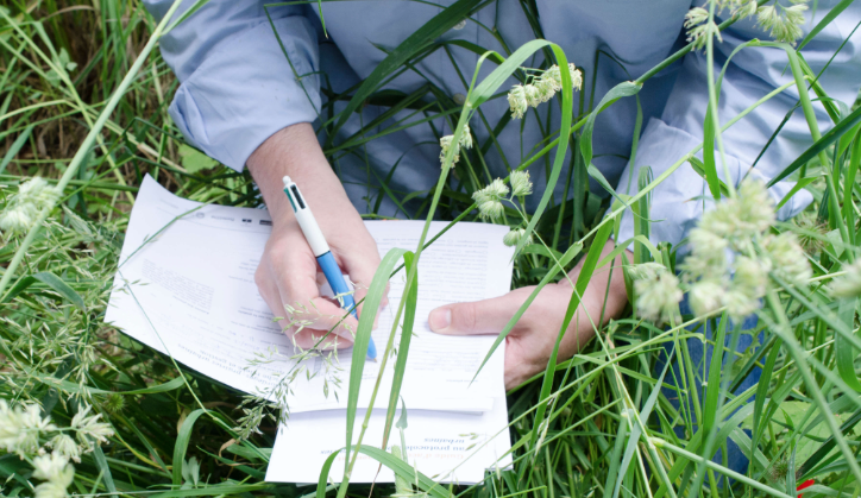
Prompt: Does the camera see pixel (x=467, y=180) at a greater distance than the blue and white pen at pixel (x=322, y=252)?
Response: Yes.

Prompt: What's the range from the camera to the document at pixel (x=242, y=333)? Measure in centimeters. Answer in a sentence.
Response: The document at pixel (x=242, y=333) is at a depth of 41.6 cm.

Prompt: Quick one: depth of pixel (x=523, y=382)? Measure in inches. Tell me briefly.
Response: Pixel (x=523, y=382) lies at roughly 15.4 in from the camera.

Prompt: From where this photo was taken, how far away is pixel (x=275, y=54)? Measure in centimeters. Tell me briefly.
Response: The range from the camera to pixel (x=275, y=54) is 47.4 cm.

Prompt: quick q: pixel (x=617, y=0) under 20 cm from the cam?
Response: No.

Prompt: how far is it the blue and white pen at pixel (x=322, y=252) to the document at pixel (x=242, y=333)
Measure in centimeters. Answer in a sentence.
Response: Measured in 3D, the distance from the blue and white pen at pixel (x=322, y=252) to the document at pixel (x=242, y=333) is 8.1 cm.

